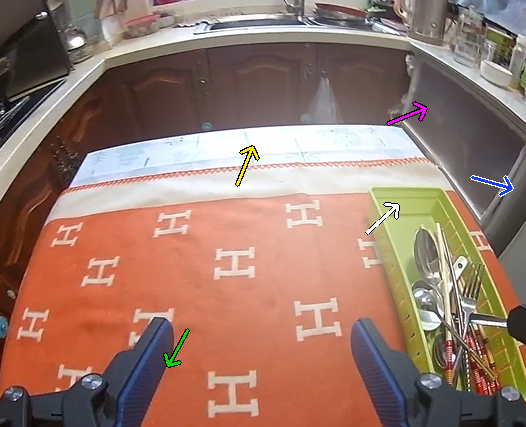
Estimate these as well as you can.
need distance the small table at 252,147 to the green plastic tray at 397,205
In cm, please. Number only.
27
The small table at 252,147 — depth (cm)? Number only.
52
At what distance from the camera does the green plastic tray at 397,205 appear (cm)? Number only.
38
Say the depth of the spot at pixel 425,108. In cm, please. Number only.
90
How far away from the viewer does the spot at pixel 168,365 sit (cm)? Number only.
26
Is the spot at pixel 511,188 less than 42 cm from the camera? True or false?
false
